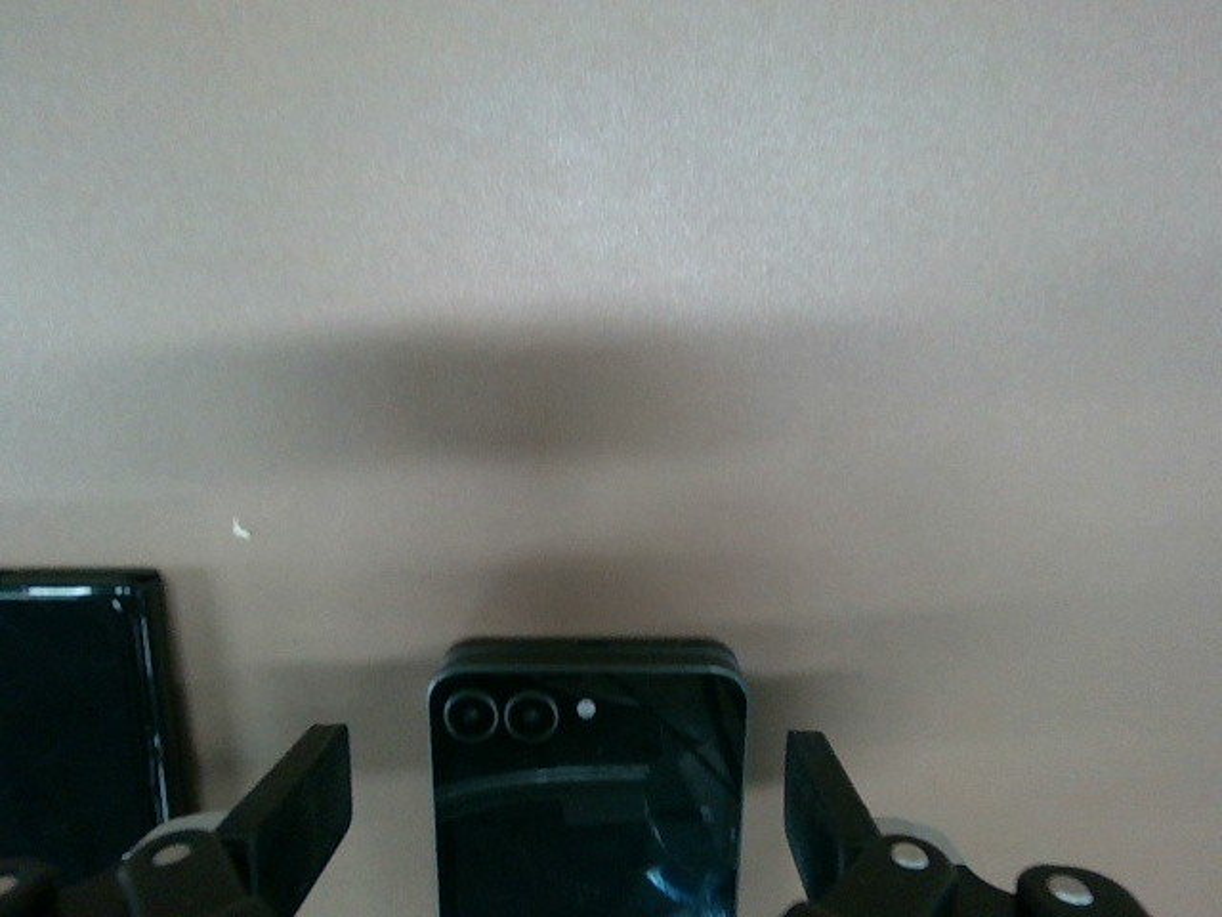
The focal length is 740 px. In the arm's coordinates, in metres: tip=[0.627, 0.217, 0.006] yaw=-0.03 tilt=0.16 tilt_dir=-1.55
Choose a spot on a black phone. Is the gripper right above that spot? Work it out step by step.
Black phone: pixel (589, 776)
Going straight down, the gripper lands at: (570, 746)
Offset right in the image: about 0.004 m
Offset up in the image: about -0.008 m
Image right, in the arm's axes = (cos(yaw), sin(yaw)) = (cos(-0.03), sin(-0.03)) = (1.000, -0.030)
Image up, in the arm's axes = (-sin(yaw), cos(yaw)) = (0.030, 1.000)
Move = offset right * image right + offset up * image up = 0.004 * (1.000, -0.030) + (-0.008) * (0.030, 1.000) = (0.004, -0.008) m
Goal = tip + move = (0.627, 0.217) + (0.004, -0.008) = (0.631, 0.209) m
Length of the move = sqrt(0.004^2 + (-0.008)^2) = 0.009 m
Lined up (within 0.02 m)? 0.009 < 0.02, so yes
